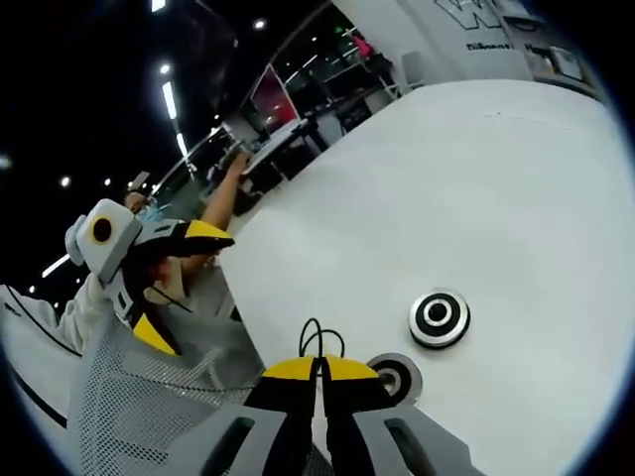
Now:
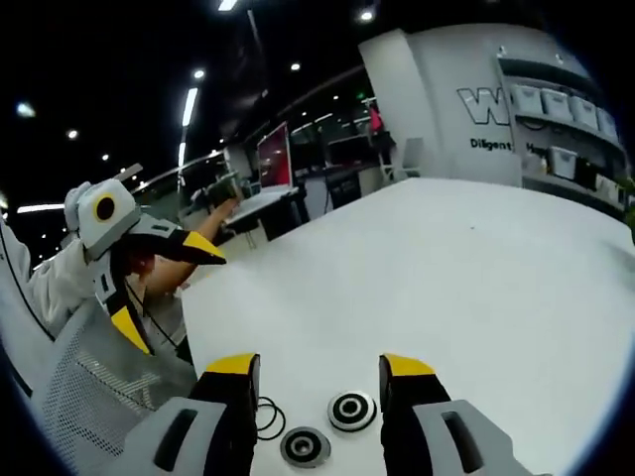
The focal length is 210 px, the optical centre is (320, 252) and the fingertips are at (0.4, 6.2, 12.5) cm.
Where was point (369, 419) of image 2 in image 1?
[464, 325]
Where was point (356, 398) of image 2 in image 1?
[444, 298]
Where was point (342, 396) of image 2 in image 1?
[425, 299]
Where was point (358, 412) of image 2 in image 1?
[449, 318]
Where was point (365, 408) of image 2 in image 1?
[456, 312]
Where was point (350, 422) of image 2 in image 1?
[440, 335]
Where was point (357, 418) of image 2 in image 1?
[448, 328]
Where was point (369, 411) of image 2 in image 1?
[462, 312]
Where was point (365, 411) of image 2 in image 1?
[457, 316]
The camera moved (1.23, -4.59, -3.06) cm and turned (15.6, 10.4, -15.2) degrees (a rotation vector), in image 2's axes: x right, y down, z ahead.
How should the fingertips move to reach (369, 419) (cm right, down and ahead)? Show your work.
In image 1: (464, 325)
Lens distortion: too large to triangulate
Depth by eye ~ 13.2 cm
Right of the camera ~ 4.2 cm
Down from the camera ~ 14.2 cm
From the fingertips = (right, down, depth) - fingertips = (4.2, 14.2, 13.2) - (0.4, 6.2, 12.5) = (3.8, 8.0, 0.7) cm
Between the fingers? no
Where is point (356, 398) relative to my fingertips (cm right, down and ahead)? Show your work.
In image 1: (444, 298)
Lens distortion: too large to triangulate
Depth by eye ~ 15.1 cm
Right of the camera ~ 3.2 cm
Down from the camera ~ 12.9 cm
From the fingertips = (right, down, depth) - fingertips = (3.2, 12.9, 15.1) - (0.4, 6.2, 12.5) = (2.8, 6.7, 2.6) cm
Between the fingers? no
